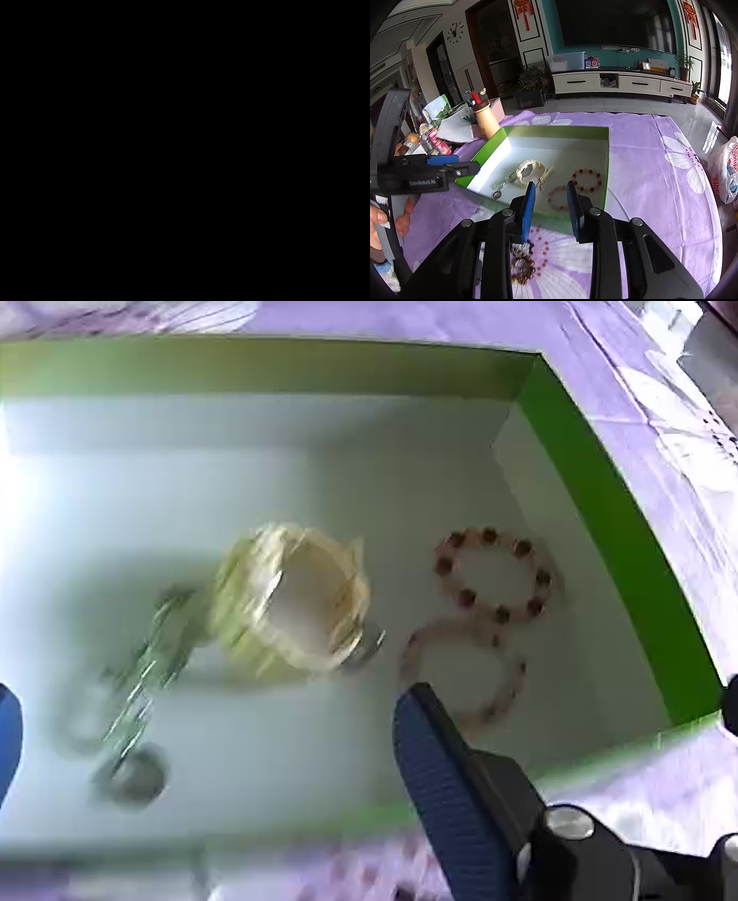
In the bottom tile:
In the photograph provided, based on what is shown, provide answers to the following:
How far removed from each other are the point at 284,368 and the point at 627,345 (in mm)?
385

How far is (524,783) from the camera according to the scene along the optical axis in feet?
0.316

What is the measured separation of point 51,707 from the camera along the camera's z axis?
225 millimetres

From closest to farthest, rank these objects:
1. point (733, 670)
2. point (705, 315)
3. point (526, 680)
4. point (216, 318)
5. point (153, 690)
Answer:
point (153, 690), point (526, 680), point (733, 670), point (216, 318), point (705, 315)

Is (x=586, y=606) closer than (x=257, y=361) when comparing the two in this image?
No

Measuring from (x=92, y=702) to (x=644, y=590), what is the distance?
23.6cm

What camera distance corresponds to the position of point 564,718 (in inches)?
11.50

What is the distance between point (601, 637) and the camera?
30.3 cm

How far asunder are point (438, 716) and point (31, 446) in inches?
9.97

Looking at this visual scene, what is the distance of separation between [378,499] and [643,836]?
21.4cm

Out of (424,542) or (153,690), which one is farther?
(424,542)

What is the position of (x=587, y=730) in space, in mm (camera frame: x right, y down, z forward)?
(105, 62, 293)

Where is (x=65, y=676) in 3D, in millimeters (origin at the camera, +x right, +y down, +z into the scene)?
(-116, 32, 234)

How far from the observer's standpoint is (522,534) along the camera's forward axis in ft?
1.136

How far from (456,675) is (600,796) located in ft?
0.301

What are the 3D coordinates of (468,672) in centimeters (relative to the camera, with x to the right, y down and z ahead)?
(4.5, 3.2, 29.0)

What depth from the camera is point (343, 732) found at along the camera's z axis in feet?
0.849

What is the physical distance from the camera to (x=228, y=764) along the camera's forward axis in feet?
0.780

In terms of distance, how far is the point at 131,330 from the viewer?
0.344 meters

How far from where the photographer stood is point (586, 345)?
497 millimetres

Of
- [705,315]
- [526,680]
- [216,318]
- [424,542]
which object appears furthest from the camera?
[705,315]

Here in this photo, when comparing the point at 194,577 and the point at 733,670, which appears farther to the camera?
the point at 733,670

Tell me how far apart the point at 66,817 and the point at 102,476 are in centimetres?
16.2
